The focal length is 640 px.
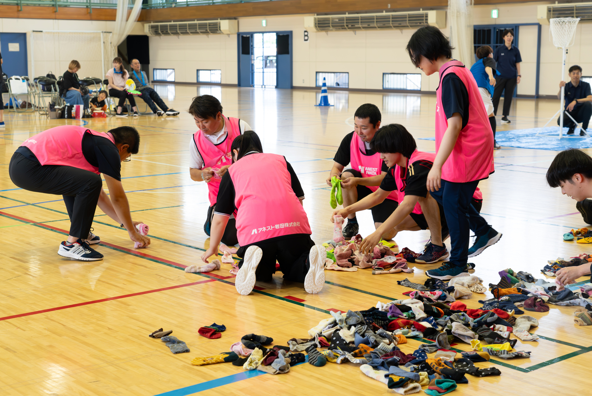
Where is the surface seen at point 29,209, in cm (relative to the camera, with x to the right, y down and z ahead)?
(-235, 10, 567)

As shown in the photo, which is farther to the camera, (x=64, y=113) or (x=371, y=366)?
(x=64, y=113)

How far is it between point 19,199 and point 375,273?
384cm

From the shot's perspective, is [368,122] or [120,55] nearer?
[368,122]

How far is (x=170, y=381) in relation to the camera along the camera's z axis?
94.1 inches

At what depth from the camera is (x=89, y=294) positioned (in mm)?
3432

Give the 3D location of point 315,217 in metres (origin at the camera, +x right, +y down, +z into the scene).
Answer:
(0.16, 0.17, 5.36)

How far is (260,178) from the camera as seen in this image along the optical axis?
3449mm

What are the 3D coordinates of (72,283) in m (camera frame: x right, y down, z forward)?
(-1.26, 0.48, 3.64)

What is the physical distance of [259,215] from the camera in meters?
3.39

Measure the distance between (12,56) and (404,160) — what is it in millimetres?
24268

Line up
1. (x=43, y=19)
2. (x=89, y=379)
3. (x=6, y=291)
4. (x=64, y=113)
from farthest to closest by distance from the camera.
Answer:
(x=43, y=19) → (x=64, y=113) → (x=6, y=291) → (x=89, y=379)

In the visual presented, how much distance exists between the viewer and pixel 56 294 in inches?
135

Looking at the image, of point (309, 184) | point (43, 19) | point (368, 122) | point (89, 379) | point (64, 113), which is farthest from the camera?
point (43, 19)

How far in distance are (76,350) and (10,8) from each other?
82.2 feet

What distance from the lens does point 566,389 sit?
2.31m

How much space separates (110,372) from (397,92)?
833 inches

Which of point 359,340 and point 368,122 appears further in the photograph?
point 368,122

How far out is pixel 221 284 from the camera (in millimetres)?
3629

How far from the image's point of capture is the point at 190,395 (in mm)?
2279

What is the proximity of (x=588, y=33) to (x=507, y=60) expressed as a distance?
6.31 metres

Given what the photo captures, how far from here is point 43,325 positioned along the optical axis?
2959 mm

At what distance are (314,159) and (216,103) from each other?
4164 mm
